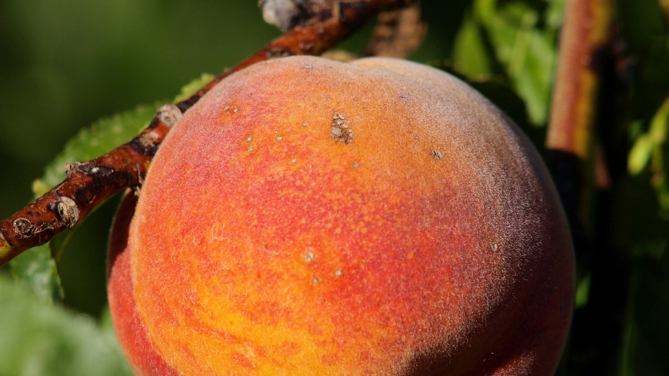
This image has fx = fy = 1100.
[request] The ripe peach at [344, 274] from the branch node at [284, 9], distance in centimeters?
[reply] 5.4 cm
